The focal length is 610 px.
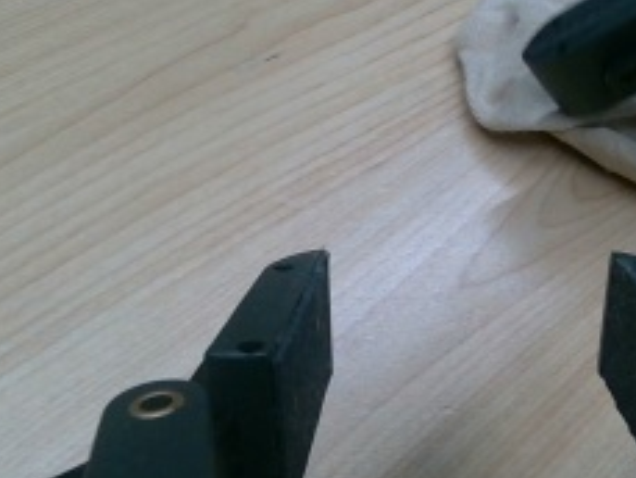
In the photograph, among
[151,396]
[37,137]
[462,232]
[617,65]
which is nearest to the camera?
[151,396]

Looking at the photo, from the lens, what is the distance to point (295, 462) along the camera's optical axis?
0.261 feet

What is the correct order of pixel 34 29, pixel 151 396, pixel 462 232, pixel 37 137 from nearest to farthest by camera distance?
pixel 151 396 → pixel 462 232 → pixel 37 137 → pixel 34 29

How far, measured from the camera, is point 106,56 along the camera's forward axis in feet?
0.722

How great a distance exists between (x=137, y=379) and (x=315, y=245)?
55mm

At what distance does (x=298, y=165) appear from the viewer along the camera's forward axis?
0.604 feet

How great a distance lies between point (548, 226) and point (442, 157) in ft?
0.127

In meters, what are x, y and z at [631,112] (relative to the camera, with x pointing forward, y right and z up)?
(0.168, 0.093, 0.038)

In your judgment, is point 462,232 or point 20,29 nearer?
point 462,232

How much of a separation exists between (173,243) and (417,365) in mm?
75

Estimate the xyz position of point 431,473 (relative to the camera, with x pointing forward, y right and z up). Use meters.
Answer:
(0.129, 0.025, -0.052)

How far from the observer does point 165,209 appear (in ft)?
0.588

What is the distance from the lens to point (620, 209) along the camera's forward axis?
16.3 cm

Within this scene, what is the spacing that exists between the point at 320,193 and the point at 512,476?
9.3 cm

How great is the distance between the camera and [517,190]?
171 mm

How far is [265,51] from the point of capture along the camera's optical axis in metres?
0.216

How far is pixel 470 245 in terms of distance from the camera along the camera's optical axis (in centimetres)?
16.2

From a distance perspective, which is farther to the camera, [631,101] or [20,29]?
[20,29]

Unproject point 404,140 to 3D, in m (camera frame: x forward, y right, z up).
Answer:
(0.186, 0.027, 0.030)

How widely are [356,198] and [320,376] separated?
0.087 meters

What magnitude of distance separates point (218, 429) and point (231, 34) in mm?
176

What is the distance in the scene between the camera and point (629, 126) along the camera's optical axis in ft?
0.558

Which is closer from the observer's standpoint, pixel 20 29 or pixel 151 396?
pixel 151 396
